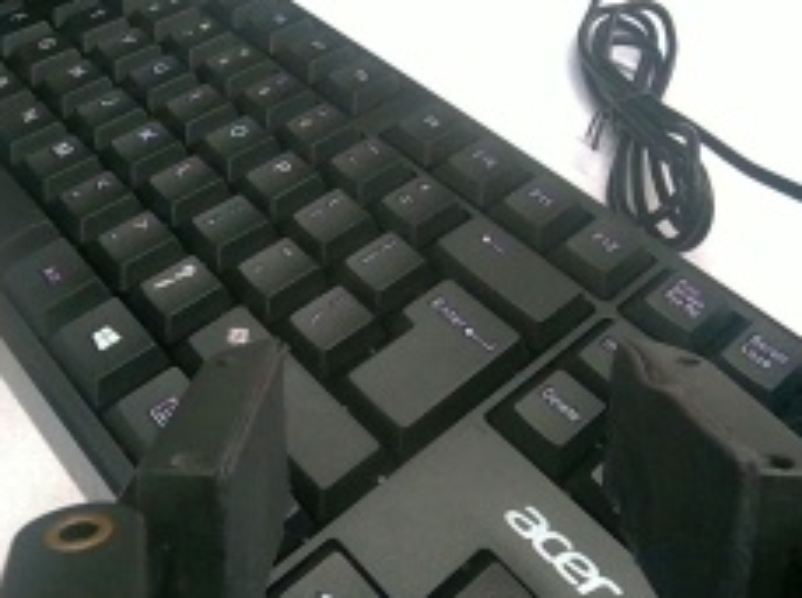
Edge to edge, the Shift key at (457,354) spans 2.0 cm.
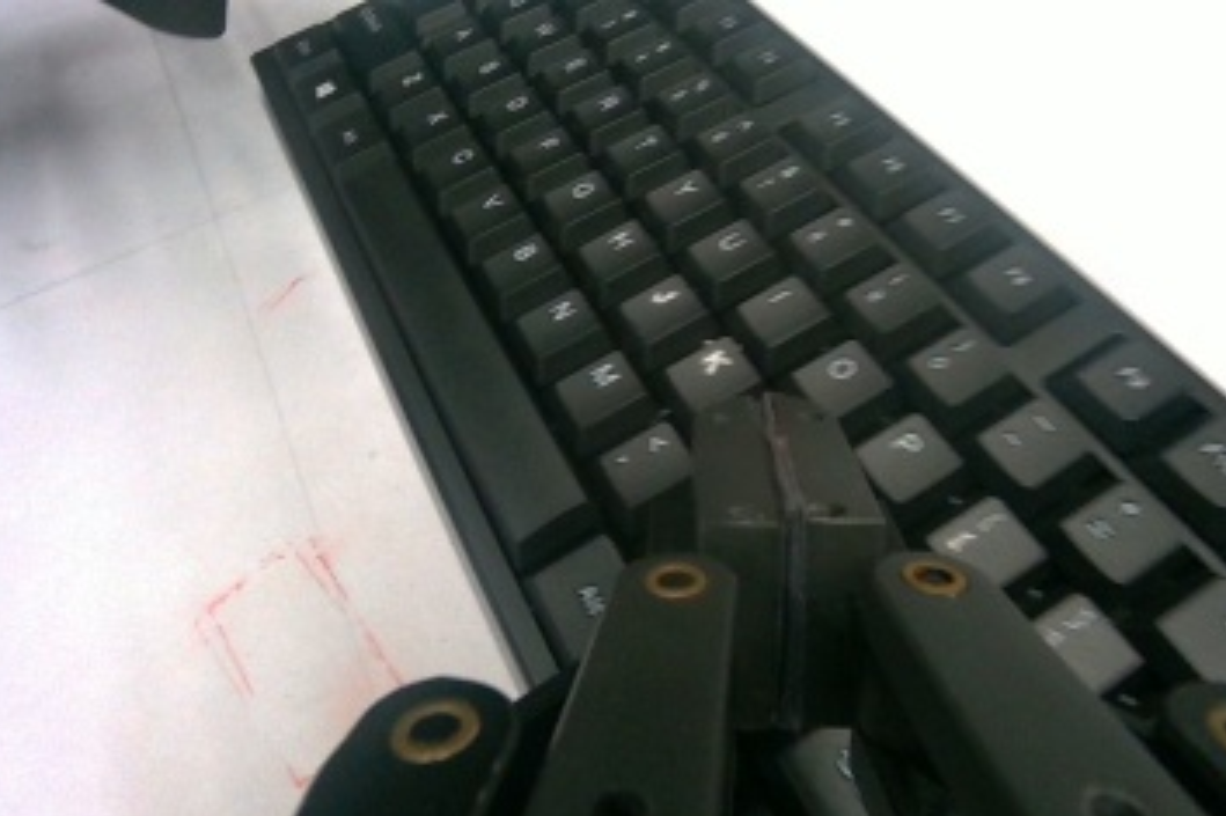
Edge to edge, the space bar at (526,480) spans 1.6 cm.
